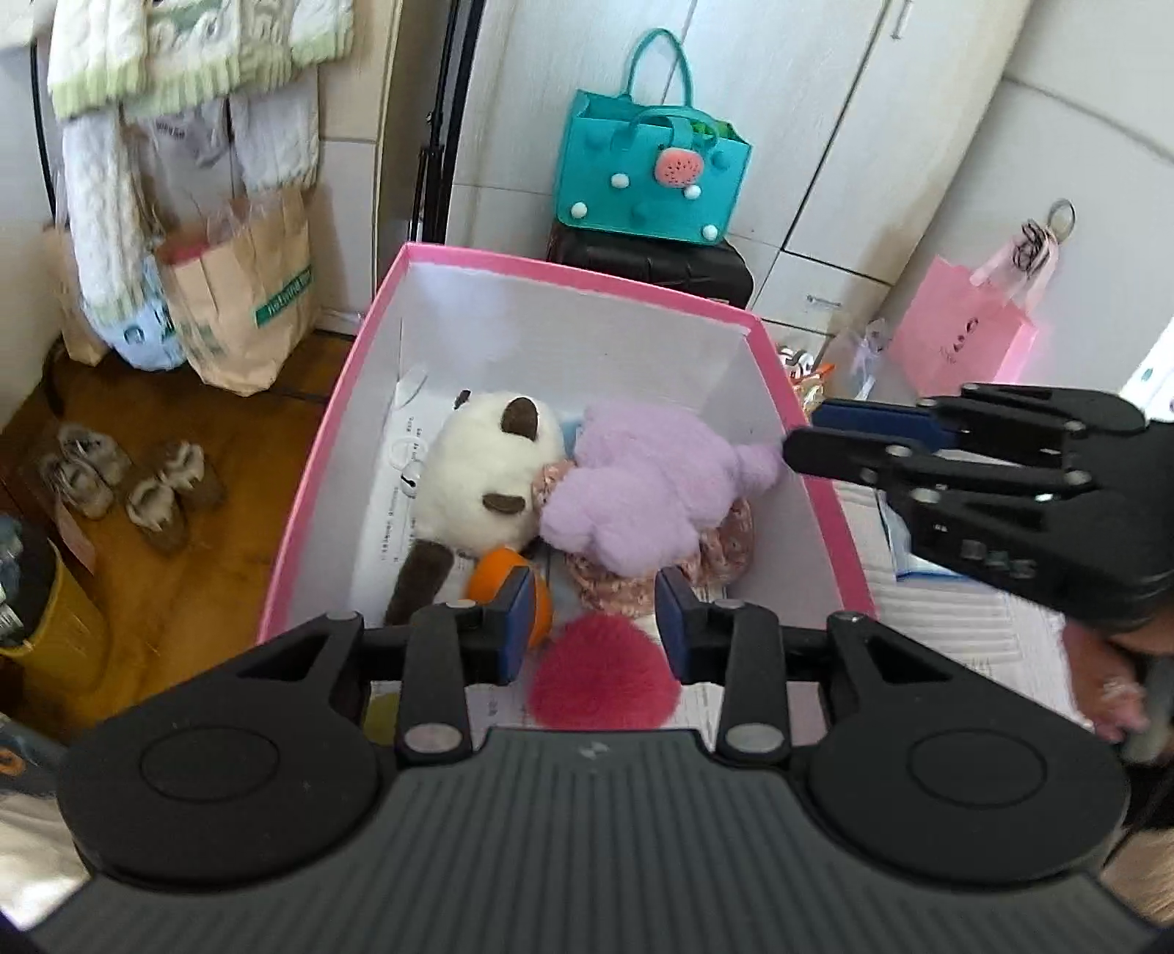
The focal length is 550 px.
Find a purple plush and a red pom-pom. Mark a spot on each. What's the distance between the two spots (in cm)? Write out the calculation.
Purple plush: at (654, 478), depth ≈ 22.2 cm
Red pom-pom: at (605, 677), depth ≈ 21.7 cm
Difference across the image ≈ 8.6 cm
Depth difference = 22.2 − 21.7 = 0.5 cm
Total distance = √(difference across the image² + depth difference²) = √(8.6² + 0.5²) = 8.6 cm
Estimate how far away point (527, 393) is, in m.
0.34
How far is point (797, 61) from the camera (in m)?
0.77
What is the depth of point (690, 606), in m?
0.12
